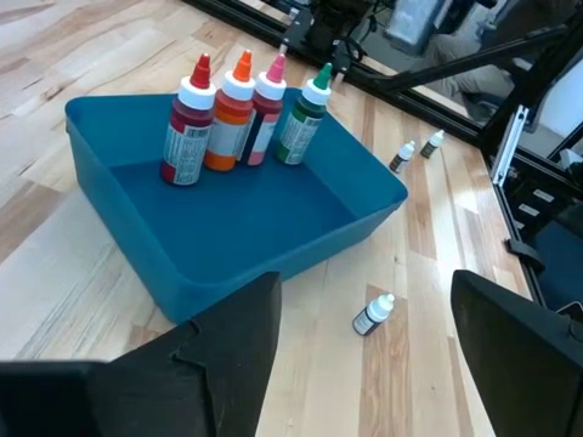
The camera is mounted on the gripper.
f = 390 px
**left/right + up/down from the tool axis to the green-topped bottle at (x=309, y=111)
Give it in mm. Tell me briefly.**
About 38 mm to the left and 24 mm up.

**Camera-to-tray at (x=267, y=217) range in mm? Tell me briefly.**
Around 388 mm.

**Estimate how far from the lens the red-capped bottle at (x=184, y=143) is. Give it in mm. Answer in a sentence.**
It's about 329 mm away.

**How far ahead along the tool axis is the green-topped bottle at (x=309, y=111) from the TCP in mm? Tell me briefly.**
330 mm from the fingertips.

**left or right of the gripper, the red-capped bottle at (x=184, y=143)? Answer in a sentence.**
I'm going with left.

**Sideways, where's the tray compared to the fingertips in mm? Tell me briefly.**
Should be 77 mm to the left.

